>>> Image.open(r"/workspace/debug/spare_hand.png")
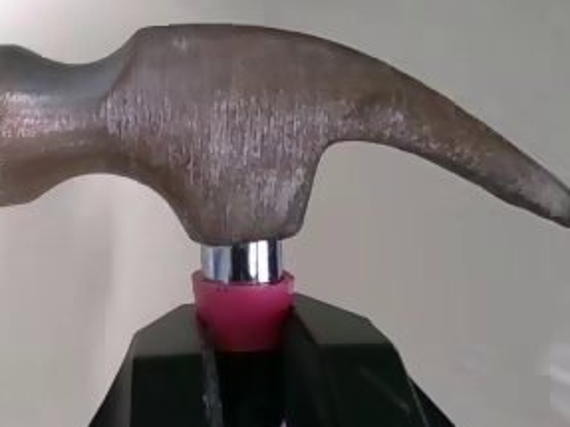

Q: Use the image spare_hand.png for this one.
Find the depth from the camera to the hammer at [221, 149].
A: Approximately 88 millimetres
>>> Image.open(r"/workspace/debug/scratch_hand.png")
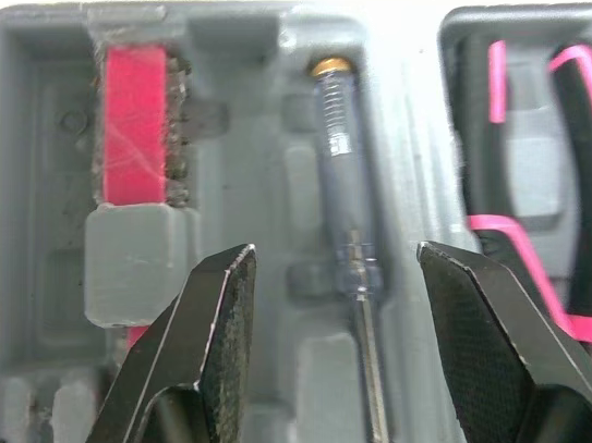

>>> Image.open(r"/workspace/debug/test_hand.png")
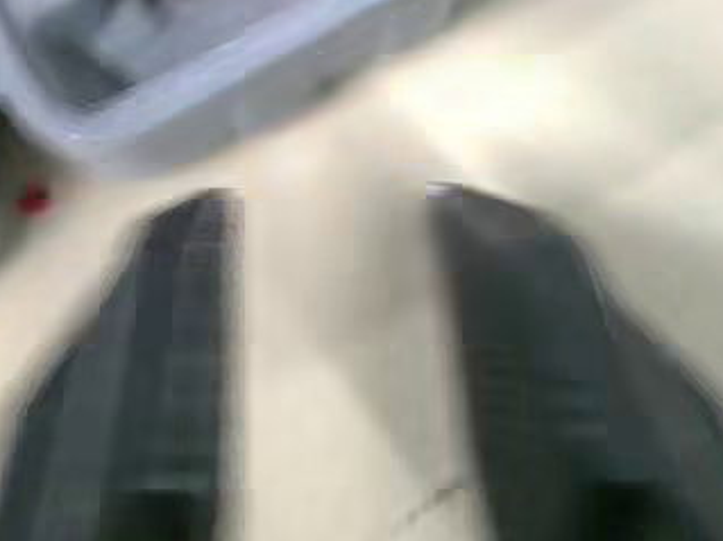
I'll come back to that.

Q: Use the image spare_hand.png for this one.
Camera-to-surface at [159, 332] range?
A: Approximately 86 millimetres
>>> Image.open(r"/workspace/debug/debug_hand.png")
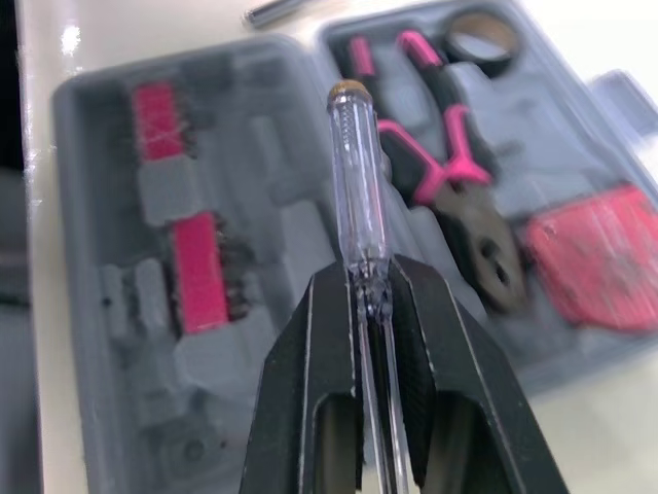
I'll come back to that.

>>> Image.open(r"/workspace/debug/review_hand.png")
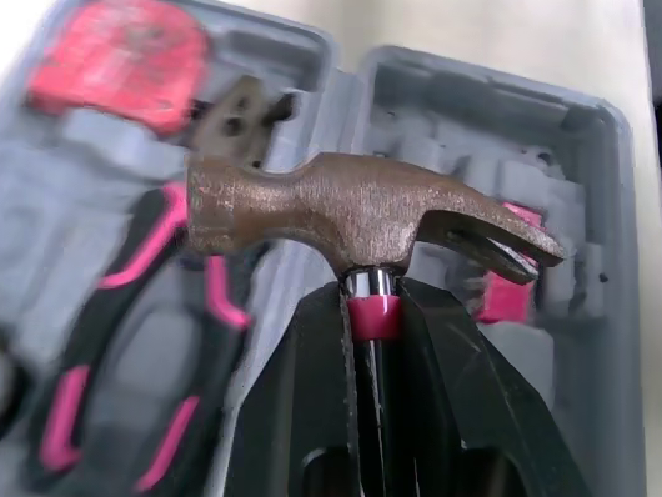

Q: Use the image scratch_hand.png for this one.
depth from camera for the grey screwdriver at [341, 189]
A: Approximately 127 millimetres
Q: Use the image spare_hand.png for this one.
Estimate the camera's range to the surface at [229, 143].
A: Approximately 88 millimetres
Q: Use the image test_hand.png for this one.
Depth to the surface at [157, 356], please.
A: Approximately 67 millimetres
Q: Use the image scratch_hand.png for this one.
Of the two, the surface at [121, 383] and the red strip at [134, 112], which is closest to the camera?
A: The surface at [121, 383]
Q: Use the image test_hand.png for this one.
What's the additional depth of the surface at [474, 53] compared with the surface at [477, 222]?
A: Approximately 59 millimetres
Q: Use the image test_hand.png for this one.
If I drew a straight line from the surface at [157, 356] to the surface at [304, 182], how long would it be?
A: Approximately 78 millimetres
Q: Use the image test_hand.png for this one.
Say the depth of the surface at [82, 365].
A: Approximately 67 millimetres
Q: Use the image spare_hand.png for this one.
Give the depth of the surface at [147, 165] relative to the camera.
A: Approximately 88 millimetres
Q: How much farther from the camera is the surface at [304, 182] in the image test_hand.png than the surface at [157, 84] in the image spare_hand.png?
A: 55 millimetres
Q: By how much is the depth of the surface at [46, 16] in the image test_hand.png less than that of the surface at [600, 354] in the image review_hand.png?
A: 43 millimetres
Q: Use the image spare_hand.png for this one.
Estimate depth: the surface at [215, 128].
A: Approximately 88 millimetres
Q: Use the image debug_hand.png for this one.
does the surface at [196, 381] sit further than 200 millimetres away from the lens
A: No
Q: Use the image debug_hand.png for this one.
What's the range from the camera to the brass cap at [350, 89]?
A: Approximately 109 millimetres
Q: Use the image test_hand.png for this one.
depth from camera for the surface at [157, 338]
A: Approximately 69 millimetres
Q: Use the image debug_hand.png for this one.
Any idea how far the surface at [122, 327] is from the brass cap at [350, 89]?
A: Approximately 128 millimetres
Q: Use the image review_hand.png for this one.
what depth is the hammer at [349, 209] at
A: Approximately 93 millimetres
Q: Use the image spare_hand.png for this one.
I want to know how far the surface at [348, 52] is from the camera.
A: Approximately 91 millimetres
